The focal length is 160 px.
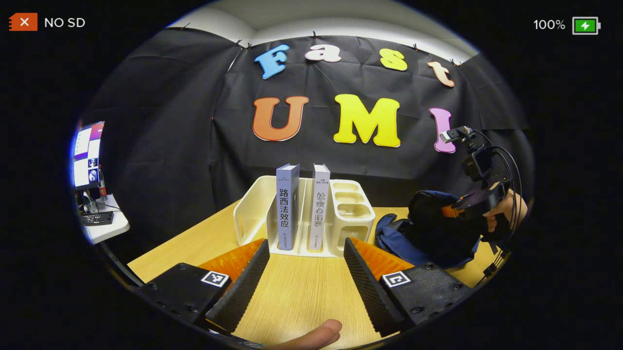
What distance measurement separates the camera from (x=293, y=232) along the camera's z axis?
1.268 feet

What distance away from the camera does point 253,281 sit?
0.269 ft

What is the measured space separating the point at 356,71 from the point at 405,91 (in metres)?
0.31

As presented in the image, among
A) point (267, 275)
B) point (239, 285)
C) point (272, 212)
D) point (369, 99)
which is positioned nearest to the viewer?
point (239, 285)

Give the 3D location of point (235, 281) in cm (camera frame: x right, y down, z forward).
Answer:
(-4.5, 7.2, 6.4)

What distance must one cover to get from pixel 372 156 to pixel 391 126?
0.692 feet

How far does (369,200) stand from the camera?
28.17 inches

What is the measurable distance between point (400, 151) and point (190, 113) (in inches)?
44.65

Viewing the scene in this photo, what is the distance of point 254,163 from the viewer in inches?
29.87

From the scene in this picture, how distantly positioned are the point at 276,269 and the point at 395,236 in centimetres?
32.5

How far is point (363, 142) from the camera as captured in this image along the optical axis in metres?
0.69

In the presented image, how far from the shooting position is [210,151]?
757 millimetres

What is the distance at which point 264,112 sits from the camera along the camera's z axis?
2.390ft

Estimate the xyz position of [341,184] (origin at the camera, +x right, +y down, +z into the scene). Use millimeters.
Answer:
(98, 29, 486)

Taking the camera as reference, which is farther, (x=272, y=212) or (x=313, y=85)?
(x=313, y=85)

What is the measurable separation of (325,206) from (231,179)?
664mm

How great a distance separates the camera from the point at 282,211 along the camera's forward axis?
0.33 meters

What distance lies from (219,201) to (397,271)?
96.1 cm

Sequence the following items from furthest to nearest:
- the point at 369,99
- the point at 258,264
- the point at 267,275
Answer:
the point at 369,99 > the point at 267,275 > the point at 258,264

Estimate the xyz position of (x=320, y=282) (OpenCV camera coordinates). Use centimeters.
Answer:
(1.9, 24.1, 24.0)

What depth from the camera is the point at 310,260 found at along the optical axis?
318 millimetres

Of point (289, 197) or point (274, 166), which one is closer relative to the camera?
point (289, 197)
